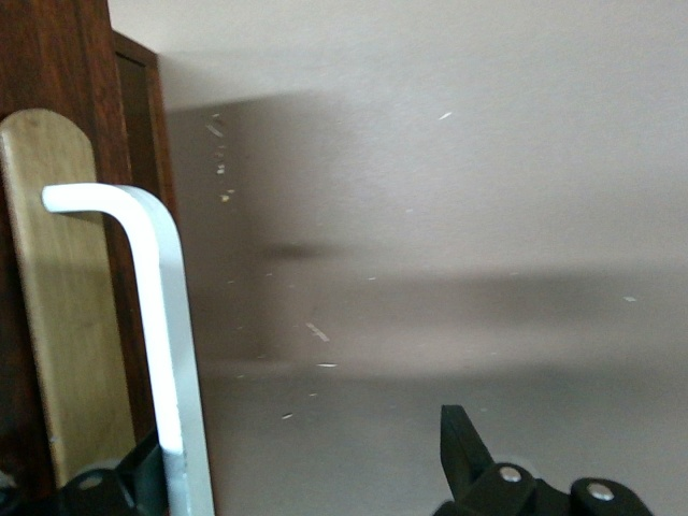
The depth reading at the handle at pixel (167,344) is 11.4 centimetres.
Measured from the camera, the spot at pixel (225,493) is 30.2 centimetres away.
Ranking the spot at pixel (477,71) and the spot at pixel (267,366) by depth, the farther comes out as the spot at pixel (267,366).
